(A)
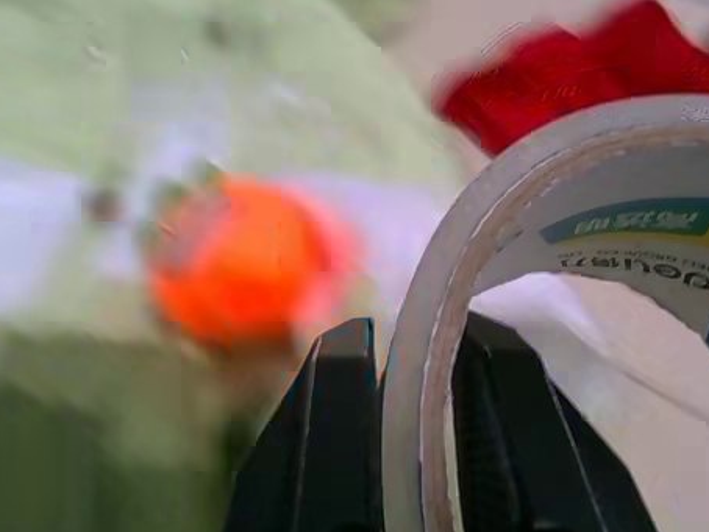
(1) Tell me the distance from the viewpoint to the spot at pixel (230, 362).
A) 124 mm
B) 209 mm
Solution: B
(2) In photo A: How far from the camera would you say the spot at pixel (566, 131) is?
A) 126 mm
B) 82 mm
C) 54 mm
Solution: B
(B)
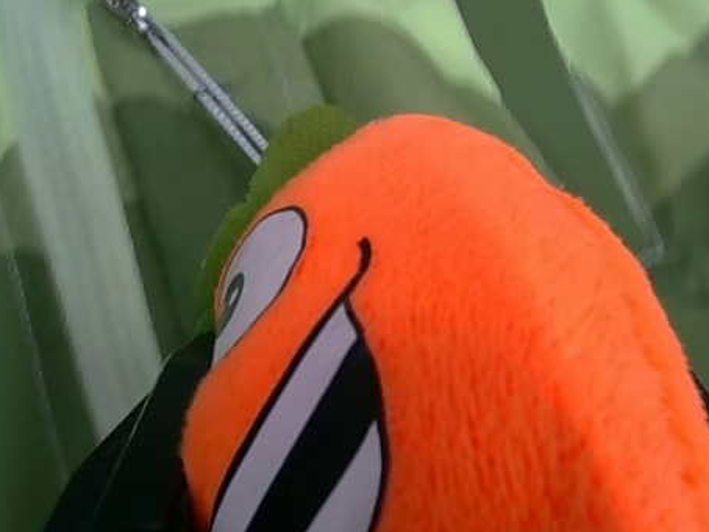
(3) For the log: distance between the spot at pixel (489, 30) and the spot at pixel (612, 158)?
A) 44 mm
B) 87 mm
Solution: A
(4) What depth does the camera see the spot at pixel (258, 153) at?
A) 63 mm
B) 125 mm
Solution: B
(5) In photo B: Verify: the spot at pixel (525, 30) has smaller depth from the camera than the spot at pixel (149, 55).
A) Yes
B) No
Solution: B
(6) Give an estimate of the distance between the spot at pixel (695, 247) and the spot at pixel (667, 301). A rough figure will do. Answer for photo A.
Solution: 15 mm.
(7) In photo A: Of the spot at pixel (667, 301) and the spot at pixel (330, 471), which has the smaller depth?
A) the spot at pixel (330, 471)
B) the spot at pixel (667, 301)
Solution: A
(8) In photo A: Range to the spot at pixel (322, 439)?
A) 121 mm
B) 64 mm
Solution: B
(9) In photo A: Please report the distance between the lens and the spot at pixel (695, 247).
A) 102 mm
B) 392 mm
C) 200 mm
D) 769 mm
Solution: A
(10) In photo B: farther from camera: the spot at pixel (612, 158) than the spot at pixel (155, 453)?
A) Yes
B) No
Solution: A
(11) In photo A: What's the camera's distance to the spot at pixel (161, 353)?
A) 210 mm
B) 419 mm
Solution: A
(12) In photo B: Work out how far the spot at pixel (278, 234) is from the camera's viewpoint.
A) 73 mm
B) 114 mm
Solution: A
